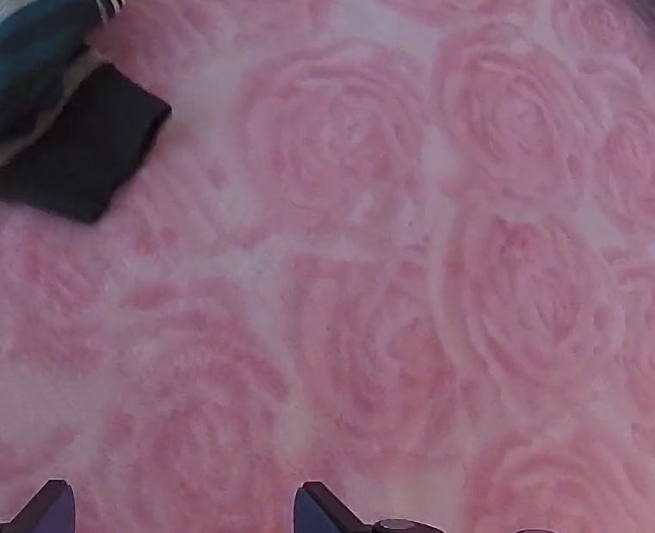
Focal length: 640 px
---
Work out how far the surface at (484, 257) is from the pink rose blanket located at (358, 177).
83 mm
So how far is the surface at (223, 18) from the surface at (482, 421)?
284 mm
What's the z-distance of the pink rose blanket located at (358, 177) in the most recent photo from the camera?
360 mm
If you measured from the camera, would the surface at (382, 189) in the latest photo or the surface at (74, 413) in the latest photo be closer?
the surface at (74, 413) in the latest photo
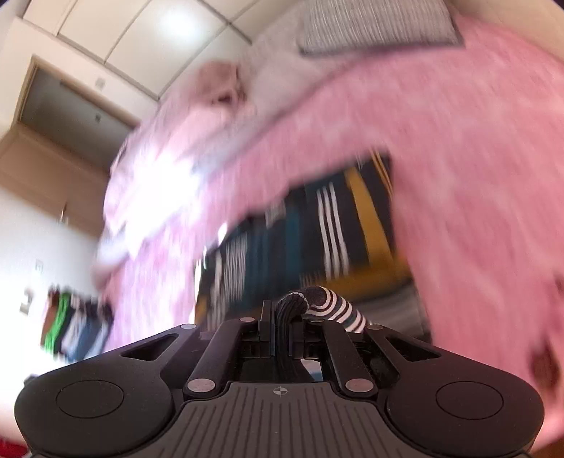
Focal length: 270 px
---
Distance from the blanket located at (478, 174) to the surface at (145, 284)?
1015 mm
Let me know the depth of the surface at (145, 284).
889 mm
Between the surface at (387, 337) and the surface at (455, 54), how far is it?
566 mm
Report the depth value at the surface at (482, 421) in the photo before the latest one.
323 mm
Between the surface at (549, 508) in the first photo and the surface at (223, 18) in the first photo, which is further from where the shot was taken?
the surface at (223, 18) in the first photo
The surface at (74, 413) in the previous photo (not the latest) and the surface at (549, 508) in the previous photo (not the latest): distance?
253 mm
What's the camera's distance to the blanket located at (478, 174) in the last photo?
280 mm
